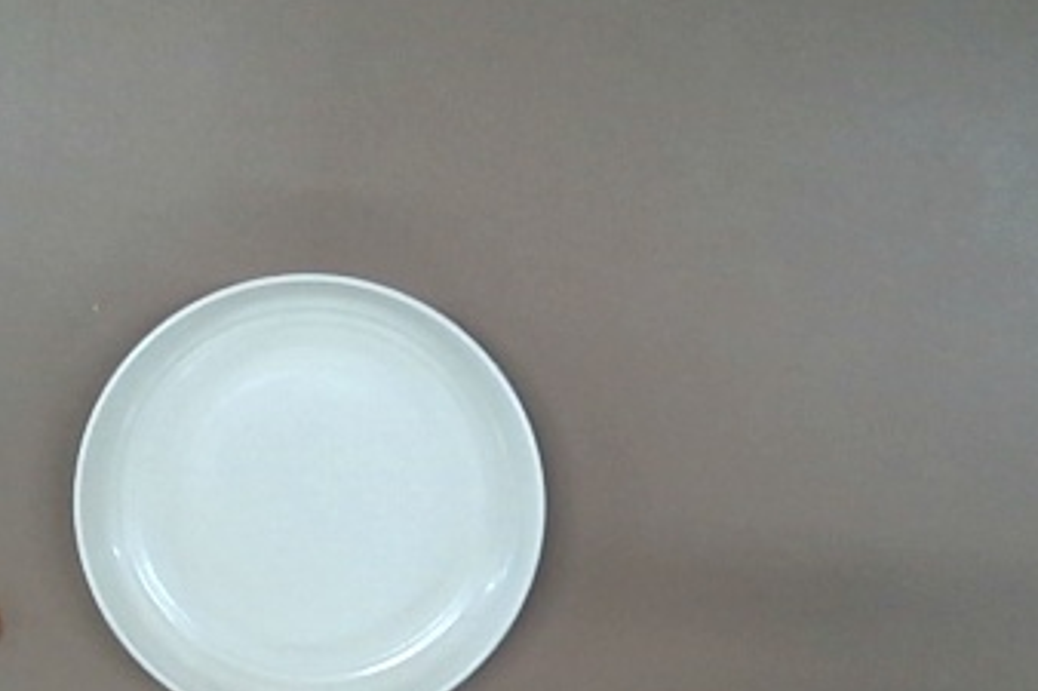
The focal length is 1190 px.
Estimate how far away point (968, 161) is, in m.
0.50
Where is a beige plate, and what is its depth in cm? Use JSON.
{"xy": [311, 502], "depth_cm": 52.2}
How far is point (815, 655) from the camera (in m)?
0.54
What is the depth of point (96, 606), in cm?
53.6
